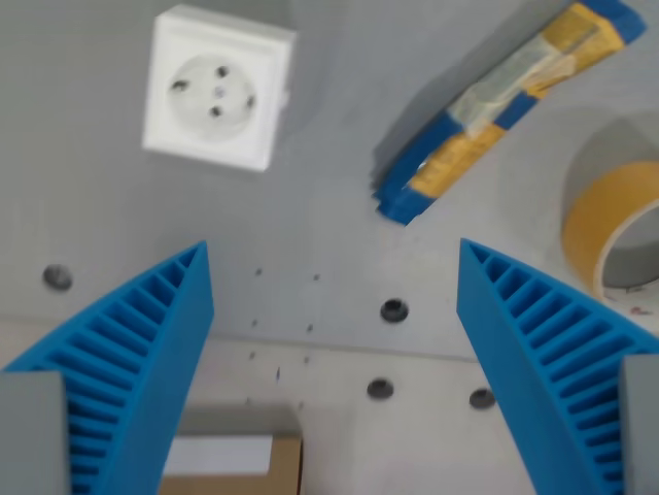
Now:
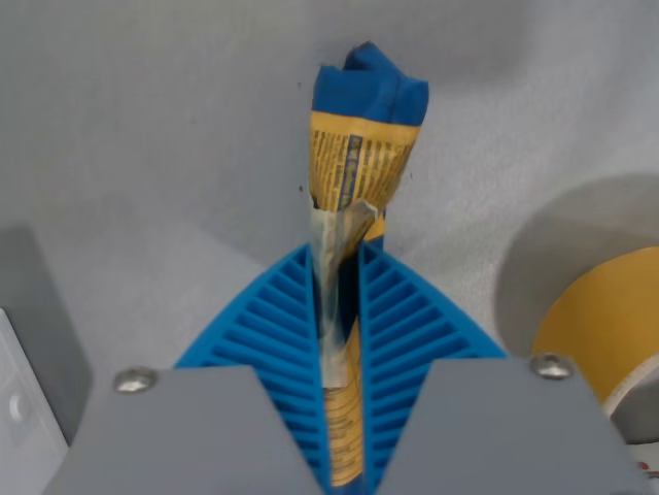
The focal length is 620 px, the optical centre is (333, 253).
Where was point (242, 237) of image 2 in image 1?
[460, 58]
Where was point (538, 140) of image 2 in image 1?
[645, 75]
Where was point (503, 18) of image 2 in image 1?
out of view
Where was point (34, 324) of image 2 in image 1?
[307, 58]
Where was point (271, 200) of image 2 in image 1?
[490, 43]
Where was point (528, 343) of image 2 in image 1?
[577, 197]
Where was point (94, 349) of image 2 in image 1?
[333, 91]
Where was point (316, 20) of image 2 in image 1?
out of view
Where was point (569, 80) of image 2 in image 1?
out of view
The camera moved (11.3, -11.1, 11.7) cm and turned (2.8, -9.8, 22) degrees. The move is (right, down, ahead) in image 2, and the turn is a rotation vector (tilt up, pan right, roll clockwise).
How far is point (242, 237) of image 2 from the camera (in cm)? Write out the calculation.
In image 1: (460, 58)
Lens distortion: small
Corrected for the turn = (460, 58) rotated by (-2.8, 9.8, -22) degrees = (489, 29)
Shift in x = 489 - 242 = 247 px
Pixels from centre = 489 - 333 = 156 px
Depth = (focal length * move right - pixels from centre * move ahead) / shift = (620 * 11.3 - 156 * 11.7) / 247 = (7006 - 1825.2) / 247 = 5180.8 / 247 = 21.0 cm
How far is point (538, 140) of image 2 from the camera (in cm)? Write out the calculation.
In image 1: (645, 75)
Lens distortion: small
Corrected for the turn = (645, 75) rotated by (-2.8, 9.8, -22) degrees = (686, -41)
Shift in y = -41 - 140 = -181 px
Pixels from centre = -41 - 253 = -294 px
Depth = (focal length * move down - pixels from centre * move ahead) / shift = (620 * (-11.1) - (-294) * 11.7) / (-181) = (-6882 - (-3439.8)) / (-181) = -3442.2 / (-181) = 19.0 cm
